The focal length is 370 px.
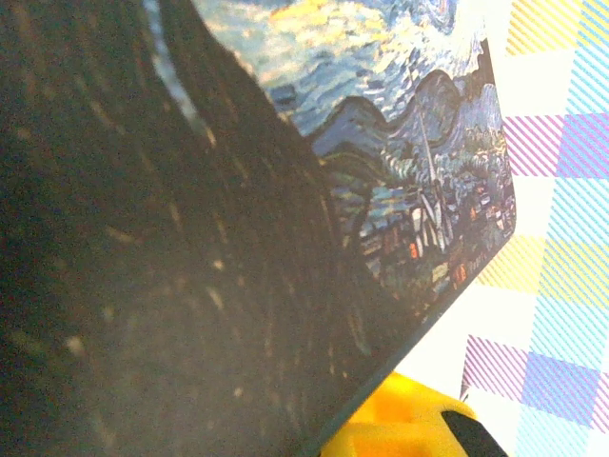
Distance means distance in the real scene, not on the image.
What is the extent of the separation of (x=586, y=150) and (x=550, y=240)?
0.429ft

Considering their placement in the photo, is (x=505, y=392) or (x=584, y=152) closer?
(x=584, y=152)

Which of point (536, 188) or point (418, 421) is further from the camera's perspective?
point (536, 188)

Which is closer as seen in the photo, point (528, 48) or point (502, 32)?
point (502, 32)

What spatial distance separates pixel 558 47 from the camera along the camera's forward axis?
0.52 metres

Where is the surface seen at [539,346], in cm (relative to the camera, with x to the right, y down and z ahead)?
(36.2, 17.5, 55.8)

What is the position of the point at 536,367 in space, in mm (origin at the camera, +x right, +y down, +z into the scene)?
(361, 210, 562)

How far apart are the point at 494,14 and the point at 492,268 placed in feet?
1.18

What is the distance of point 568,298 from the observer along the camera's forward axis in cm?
53.2

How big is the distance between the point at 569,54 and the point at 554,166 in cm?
15.2

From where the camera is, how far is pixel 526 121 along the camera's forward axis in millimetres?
547

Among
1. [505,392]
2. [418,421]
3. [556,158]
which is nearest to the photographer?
[418,421]

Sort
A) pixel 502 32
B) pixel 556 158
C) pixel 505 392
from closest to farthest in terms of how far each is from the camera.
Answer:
pixel 502 32 < pixel 556 158 < pixel 505 392

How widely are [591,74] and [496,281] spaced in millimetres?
315

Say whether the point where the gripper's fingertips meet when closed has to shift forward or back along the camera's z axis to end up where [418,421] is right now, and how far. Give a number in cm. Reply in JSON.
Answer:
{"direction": "back", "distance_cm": 3.3}

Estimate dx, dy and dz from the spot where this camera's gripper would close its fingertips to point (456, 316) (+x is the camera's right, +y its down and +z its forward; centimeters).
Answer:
(20.6, 7.9, 39.7)

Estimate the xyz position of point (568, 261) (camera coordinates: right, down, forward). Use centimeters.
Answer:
(38.5, 4.5, 52.8)

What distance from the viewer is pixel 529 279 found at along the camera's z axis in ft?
1.83

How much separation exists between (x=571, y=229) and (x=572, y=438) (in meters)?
0.31

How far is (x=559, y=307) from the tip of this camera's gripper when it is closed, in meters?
0.59

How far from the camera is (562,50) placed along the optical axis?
51.5cm

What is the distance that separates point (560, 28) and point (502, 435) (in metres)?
0.62

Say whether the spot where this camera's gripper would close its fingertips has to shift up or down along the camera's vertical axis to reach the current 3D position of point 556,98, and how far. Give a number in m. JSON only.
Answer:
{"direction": "up", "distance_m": 0.221}

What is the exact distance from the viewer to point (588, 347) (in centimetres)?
52.2

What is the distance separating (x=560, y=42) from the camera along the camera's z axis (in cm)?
51.6

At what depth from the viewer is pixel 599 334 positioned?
51.3 centimetres

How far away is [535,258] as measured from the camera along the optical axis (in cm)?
55.3
